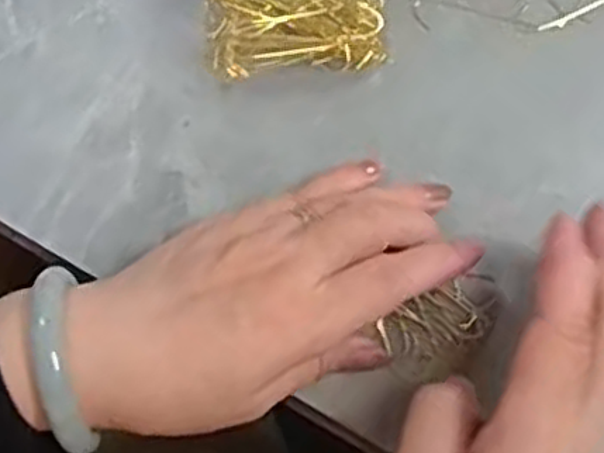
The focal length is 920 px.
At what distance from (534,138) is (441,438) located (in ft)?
0.465

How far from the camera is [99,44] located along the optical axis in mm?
385

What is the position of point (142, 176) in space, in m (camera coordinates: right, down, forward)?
(-0.066, -0.021, 0.374)

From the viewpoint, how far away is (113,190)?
372 millimetres

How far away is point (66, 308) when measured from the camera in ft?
1.038

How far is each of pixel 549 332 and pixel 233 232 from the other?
0.116 metres

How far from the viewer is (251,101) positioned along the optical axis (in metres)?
0.382

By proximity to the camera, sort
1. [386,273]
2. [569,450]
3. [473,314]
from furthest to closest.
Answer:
[473,314]
[386,273]
[569,450]

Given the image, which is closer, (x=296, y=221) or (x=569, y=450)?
(x=569, y=450)

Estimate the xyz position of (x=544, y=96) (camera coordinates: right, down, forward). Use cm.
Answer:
(10.1, -5.5, 39.0)

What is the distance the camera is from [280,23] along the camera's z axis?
0.376 m

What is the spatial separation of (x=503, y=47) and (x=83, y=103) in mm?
179

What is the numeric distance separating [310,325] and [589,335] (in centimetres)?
9.2

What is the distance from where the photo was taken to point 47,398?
0.307 meters

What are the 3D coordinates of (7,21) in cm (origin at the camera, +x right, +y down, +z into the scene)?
(-12.6, -8.8, 38.6)

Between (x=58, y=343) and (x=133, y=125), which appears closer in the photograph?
(x=58, y=343)

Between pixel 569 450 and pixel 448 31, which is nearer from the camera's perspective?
pixel 569 450

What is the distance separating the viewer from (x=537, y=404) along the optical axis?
29.3cm

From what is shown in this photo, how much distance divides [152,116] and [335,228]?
3.95 inches

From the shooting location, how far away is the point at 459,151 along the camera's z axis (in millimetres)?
383

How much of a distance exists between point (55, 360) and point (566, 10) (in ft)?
0.842

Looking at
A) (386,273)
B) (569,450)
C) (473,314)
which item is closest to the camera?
(569,450)

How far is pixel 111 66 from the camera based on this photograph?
383 millimetres
